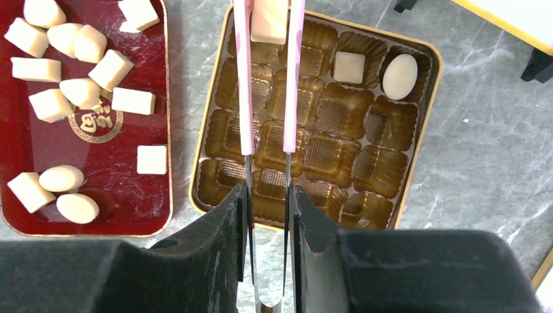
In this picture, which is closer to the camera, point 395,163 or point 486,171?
point 395,163

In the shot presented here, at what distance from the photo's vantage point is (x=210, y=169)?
255 mm

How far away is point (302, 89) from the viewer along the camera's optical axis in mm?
272

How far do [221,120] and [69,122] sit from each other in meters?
0.162

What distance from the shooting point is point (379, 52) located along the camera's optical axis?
24.1cm

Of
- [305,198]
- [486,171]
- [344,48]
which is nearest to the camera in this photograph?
[305,198]

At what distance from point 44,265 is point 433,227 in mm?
345

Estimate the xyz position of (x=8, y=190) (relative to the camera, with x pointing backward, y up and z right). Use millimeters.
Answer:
(-275, -34, -269)

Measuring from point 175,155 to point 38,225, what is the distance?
6.16 inches

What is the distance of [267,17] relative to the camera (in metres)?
0.142

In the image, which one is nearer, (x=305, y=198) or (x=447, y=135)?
(x=305, y=198)

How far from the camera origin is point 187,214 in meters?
0.297

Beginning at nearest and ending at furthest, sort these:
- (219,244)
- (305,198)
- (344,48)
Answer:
(219,244) < (305,198) < (344,48)

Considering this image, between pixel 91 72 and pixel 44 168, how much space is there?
0.116 m

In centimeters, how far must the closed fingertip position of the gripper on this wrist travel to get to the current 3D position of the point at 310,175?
12.9

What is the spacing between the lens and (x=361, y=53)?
25.2 cm

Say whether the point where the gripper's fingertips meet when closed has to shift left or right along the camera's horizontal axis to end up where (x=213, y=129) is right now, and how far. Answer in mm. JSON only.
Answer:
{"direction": "left", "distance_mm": 53}

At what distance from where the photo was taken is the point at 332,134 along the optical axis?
0.278 m

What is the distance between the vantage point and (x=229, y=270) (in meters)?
0.090

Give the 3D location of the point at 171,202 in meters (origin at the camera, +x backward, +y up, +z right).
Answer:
(-0.274, -0.046, -0.107)

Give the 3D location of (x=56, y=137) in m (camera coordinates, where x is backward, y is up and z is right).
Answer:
(-0.285, 0.018, -0.229)

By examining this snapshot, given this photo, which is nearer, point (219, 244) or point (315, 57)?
point (219, 244)

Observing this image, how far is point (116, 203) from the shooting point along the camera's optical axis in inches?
11.50

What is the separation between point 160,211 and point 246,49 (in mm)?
222

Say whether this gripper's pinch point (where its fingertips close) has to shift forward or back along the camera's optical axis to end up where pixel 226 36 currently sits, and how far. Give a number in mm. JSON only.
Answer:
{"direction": "forward", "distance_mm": 78}

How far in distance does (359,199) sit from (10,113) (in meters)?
0.348

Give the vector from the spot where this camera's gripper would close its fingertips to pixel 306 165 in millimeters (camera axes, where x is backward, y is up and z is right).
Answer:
(-131, 8, 30)
